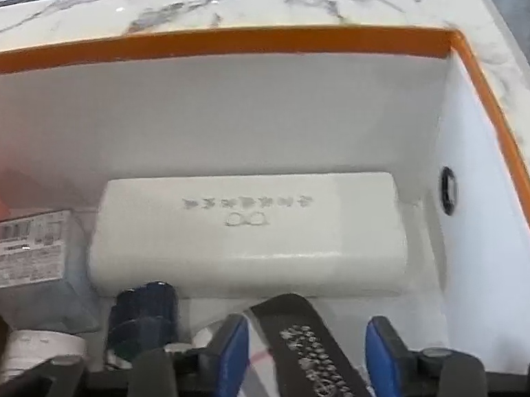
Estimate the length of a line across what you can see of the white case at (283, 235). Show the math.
True size ≈ 15.5 cm
Endpoints: (92, 240), (405, 233)
Size in pixels = √((405 - 92)² + (240 - 233)²) = 313 px
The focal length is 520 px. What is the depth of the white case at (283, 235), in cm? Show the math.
Distance = focal length · true size / size in pixels = 520 · 15.5 / 313 = 25.8 cm
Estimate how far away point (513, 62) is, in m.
0.407
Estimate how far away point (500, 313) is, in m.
0.175
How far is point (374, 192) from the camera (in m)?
0.262
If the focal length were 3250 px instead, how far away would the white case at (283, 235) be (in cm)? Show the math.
Distance = focal length · true size / size in pixels = 3250 · 15.5 / 313 = 160.9 cm
